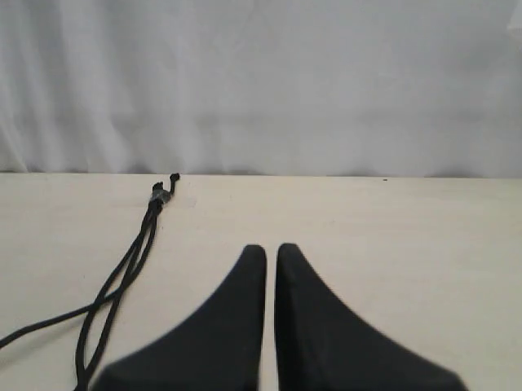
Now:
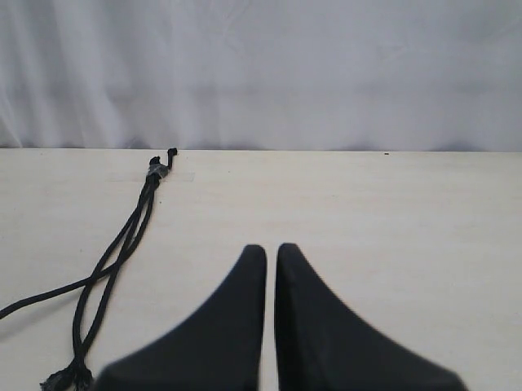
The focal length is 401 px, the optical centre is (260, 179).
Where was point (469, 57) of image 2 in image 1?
[463, 87]
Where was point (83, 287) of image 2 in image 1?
[86, 313]
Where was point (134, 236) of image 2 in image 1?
[136, 262]
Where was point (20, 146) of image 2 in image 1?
[26, 170]
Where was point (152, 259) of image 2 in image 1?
[154, 285]
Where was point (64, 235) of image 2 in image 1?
[68, 261]
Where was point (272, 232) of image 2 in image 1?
hidden
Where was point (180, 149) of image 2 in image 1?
[183, 174]
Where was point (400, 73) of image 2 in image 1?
[397, 102]
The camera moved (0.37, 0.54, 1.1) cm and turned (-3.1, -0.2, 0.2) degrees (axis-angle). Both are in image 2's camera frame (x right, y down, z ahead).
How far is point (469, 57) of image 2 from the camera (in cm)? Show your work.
Match in image 1: (463, 87)
Lens distortion: small
With the camera's turn undone = (463, 87) rotated by (3.1, 0.2, -0.2) degrees = (467, 63)
Parallax in y = 63 − 57 = 6 px, too small to triangulate
Depth ≈ 64.3 cm
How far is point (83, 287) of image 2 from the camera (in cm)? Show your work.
Match in image 1: (86, 313)
Lens distortion: small
With the camera's turn undone = (86, 313) rotated by (3.1, 0.2, -0.2) degrees = (91, 290)
Parallax in x = 91 − 83 = 8 px, too small to triangulate
Depth ≈ 43.2 cm
